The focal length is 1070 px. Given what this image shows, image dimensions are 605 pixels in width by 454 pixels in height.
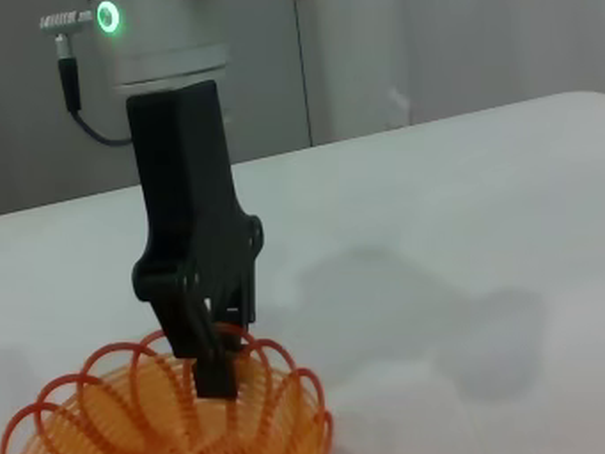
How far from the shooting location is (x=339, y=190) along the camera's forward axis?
753mm

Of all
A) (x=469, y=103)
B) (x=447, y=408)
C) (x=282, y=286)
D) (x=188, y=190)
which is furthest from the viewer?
(x=469, y=103)

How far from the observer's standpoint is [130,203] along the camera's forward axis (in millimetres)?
759

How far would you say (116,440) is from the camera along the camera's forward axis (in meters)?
0.49

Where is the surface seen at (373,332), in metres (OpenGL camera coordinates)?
(0.039, -0.058, -0.599)

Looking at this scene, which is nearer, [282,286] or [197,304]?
[197,304]

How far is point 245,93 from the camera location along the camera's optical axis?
1864 millimetres

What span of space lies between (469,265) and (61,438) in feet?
0.93

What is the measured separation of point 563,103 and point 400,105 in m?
0.62

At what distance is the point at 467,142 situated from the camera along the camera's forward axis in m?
0.81

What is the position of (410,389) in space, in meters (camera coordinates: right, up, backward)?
(0.055, -0.082, -0.552)

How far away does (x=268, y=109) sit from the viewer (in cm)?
189.1

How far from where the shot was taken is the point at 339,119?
1.69 meters

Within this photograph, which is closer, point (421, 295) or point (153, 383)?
point (153, 383)

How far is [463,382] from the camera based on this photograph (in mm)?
555

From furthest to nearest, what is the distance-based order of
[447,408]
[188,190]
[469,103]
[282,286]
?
[469,103]
[282,286]
[447,408]
[188,190]

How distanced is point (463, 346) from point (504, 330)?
2.7cm

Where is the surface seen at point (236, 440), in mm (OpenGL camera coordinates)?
(-29, -96, -482)

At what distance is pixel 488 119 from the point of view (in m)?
0.84

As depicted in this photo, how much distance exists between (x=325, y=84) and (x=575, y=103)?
2.921 feet

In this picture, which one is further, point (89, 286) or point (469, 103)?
point (469, 103)

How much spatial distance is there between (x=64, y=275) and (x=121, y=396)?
204 millimetres

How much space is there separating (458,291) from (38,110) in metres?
1.26
